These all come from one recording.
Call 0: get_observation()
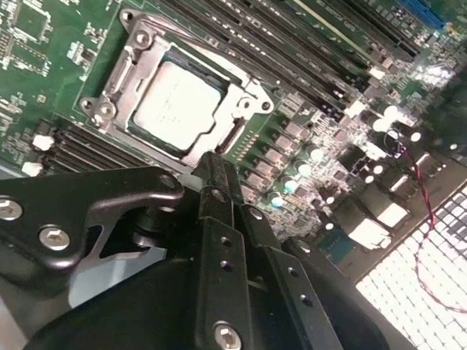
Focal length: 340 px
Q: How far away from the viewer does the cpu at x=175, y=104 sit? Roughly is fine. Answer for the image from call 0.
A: 20 centimetres
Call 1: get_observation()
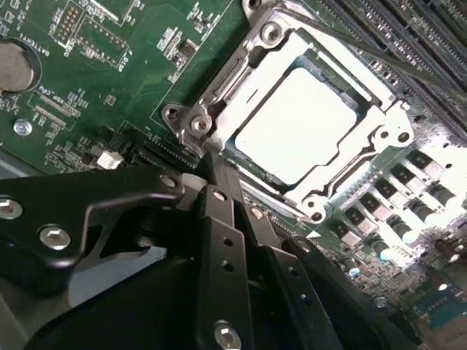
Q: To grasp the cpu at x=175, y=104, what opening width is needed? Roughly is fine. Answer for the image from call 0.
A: 4 centimetres
